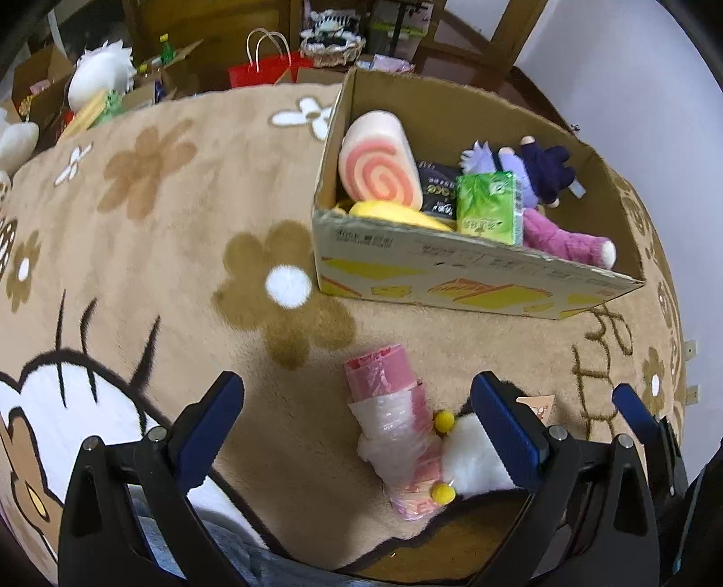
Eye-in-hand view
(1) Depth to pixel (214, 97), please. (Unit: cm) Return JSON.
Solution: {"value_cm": 27.0}
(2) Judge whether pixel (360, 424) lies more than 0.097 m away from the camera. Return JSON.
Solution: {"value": true}
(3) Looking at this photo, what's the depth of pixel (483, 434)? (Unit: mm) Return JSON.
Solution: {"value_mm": 157}
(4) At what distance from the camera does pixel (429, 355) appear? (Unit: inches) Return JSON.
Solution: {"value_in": 8.1}
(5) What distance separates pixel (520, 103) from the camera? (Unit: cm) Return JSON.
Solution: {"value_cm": 125.0}
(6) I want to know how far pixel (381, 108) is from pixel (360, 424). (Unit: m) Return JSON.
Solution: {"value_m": 0.238}
